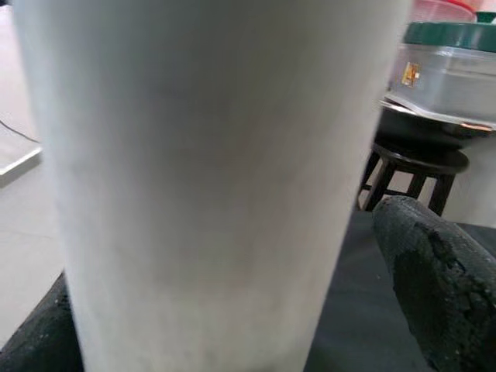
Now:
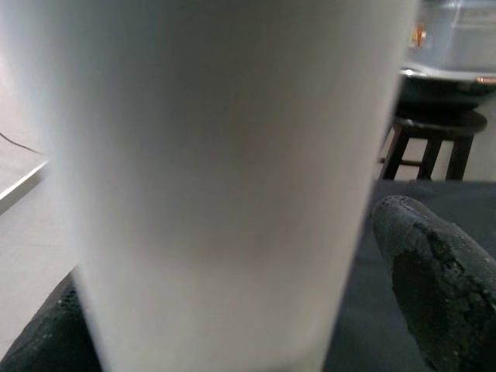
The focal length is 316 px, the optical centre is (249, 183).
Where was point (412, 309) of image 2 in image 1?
on the gripper
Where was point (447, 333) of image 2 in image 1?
on the gripper
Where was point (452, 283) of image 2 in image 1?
on the gripper
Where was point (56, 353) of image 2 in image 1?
on the gripper
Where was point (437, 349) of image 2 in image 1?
on the gripper
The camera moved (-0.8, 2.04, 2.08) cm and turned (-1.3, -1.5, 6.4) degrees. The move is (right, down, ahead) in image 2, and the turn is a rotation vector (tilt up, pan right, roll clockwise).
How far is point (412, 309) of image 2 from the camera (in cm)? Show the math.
Match in image 1: it moves with the camera, so can't triangulate
Depth ~ 7.2 cm
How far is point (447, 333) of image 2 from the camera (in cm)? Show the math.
Match in image 1: it moves with the camera, so can't triangulate
Depth ~ 6.2 cm
